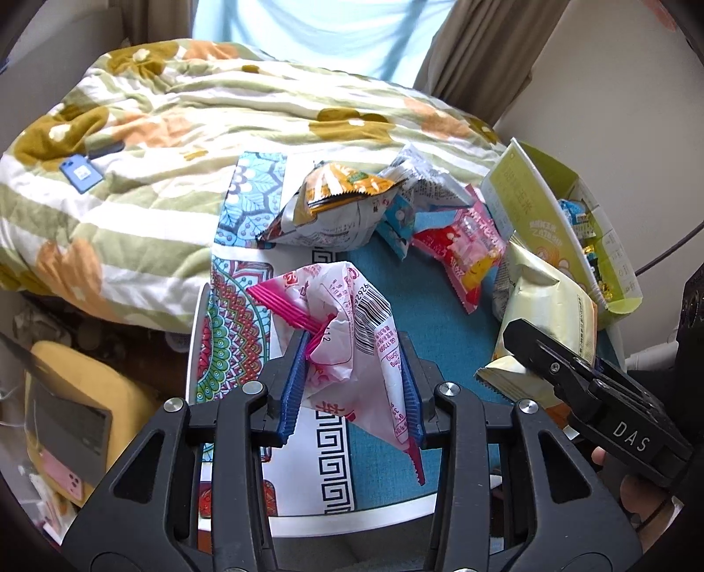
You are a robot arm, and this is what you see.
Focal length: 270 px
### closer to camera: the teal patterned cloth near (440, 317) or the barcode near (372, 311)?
barcode

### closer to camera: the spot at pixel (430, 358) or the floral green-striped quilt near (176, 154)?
spot at pixel (430, 358)

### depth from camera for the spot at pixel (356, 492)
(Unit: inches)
6.4

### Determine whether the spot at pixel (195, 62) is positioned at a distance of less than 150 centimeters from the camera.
Yes

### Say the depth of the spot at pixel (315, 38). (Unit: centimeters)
95.7

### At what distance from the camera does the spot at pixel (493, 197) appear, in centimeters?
39.1

